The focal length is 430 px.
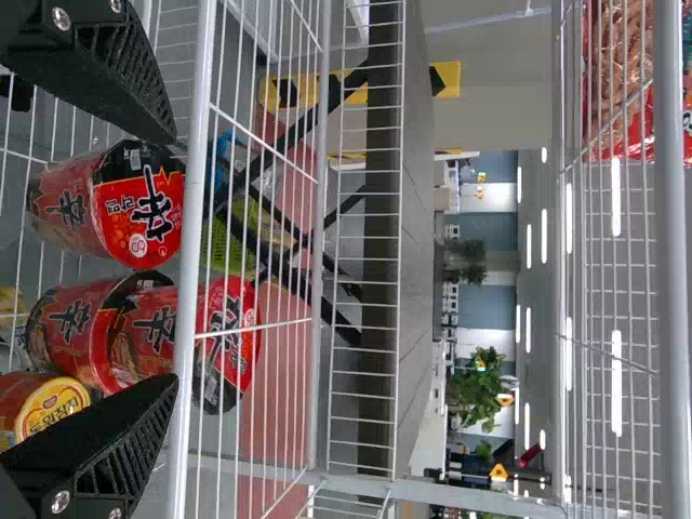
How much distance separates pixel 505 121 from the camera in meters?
1.864

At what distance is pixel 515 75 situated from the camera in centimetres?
148.8

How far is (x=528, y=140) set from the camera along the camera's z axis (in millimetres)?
2055

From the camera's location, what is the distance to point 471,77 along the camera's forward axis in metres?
1.529

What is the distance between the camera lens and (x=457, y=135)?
2.032 m

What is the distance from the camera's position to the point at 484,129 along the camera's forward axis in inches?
76.80
